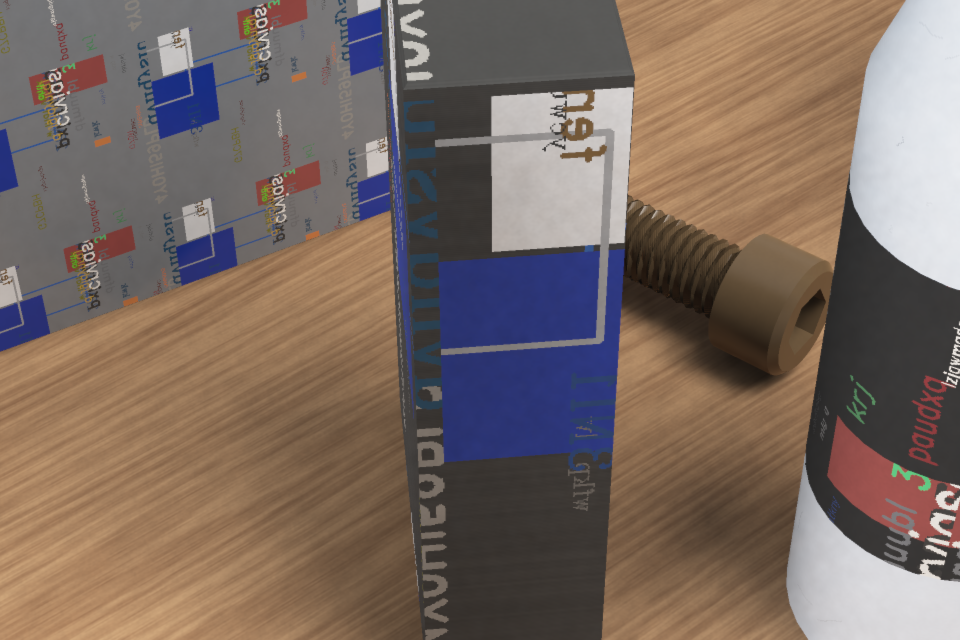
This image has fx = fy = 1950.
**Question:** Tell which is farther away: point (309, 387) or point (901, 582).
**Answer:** point (309, 387)

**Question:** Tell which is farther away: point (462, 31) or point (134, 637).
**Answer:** point (134, 637)

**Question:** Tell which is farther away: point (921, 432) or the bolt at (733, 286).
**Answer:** bolt at (733, 286)

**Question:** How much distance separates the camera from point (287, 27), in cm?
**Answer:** 47.7

